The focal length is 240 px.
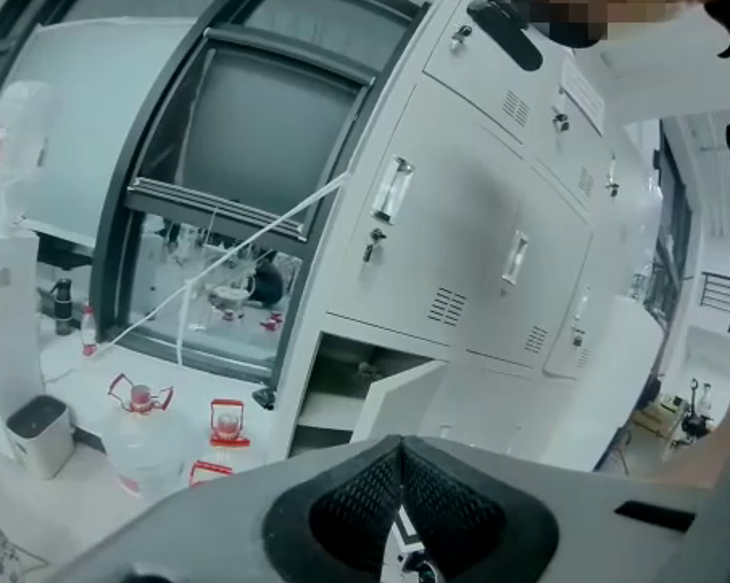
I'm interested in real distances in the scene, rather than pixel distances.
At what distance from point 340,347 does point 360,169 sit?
1.833ft

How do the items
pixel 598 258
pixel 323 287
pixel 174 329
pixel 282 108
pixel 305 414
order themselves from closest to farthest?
pixel 323 287 < pixel 305 414 < pixel 598 258 < pixel 282 108 < pixel 174 329

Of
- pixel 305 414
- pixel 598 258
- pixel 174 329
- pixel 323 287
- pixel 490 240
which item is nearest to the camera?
pixel 323 287

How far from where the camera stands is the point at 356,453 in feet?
0.28

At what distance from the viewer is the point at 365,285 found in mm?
391

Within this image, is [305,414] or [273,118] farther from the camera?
[273,118]

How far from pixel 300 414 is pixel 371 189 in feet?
1.49

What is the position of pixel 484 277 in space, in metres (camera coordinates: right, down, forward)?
(0.231, -0.030, 0.440)

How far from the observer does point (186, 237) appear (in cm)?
111.4

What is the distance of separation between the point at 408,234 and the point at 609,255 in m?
0.71

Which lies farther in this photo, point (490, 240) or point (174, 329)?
point (174, 329)

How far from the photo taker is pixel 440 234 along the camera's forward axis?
0.41 meters

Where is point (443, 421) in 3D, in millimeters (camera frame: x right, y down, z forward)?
(172, 290, 476)

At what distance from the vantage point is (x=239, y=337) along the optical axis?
1.34 m

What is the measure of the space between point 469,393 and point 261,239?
0.97 m

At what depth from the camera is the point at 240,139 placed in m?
1.04

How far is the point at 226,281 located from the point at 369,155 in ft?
4.01

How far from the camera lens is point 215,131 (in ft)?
3.31

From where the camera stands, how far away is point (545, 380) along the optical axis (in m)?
0.55

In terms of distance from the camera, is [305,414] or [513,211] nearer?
[513,211]

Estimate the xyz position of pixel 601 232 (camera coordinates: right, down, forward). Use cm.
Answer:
(68.5, -19.5, 51.7)

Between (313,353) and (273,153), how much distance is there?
1.08 m

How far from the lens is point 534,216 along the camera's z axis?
448 mm
